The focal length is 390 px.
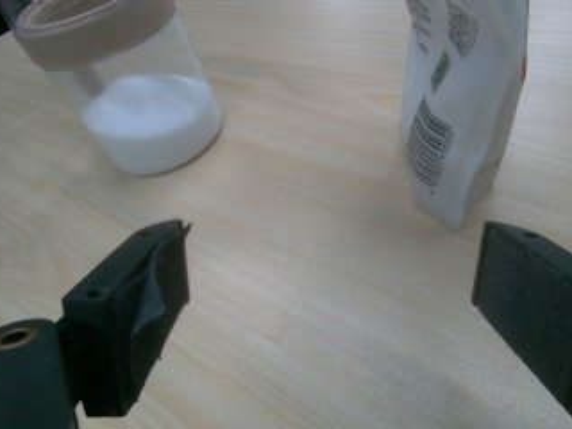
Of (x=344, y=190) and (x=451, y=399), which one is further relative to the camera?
(x=344, y=190)

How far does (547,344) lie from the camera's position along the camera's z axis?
0.073 meters

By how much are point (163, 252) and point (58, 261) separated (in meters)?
0.171

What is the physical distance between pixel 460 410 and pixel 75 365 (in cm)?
11.6

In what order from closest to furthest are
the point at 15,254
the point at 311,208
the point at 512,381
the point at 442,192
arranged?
the point at 512,381
the point at 442,192
the point at 311,208
the point at 15,254

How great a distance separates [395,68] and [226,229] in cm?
15.7

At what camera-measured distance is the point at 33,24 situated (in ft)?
0.633

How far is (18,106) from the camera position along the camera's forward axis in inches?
14.34

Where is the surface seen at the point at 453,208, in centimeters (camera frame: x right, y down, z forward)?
(6.9, -0.3, 15.9)

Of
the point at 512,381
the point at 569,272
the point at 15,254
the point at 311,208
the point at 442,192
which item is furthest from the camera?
the point at 15,254

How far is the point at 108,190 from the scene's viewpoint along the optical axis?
0.248m

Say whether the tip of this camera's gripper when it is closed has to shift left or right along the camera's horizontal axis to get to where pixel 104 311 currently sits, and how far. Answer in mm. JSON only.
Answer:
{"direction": "left", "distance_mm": 40}

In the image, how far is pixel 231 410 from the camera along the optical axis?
143mm

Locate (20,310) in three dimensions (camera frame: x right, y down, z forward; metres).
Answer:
(-0.136, 0.049, 0.201)

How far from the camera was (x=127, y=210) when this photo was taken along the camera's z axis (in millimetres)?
231

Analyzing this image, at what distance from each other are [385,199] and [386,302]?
55 mm

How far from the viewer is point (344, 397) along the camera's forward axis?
136mm

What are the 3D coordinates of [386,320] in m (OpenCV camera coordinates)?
(0.039, 0.041, 0.149)

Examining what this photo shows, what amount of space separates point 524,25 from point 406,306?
0.101 m

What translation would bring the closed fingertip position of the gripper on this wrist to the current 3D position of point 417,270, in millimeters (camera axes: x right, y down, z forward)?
(43, 17, 47)

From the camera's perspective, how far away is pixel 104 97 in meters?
0.202

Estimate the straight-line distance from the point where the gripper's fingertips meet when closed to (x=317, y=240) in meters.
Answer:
0.070

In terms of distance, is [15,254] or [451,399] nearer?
[451,399]

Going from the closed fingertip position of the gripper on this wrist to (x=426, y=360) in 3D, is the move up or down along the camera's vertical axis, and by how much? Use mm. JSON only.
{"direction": "down", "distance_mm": 45}

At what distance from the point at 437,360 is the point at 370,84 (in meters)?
0.177

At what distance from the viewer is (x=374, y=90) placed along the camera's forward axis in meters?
0.245

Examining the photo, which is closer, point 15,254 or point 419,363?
point 419,363
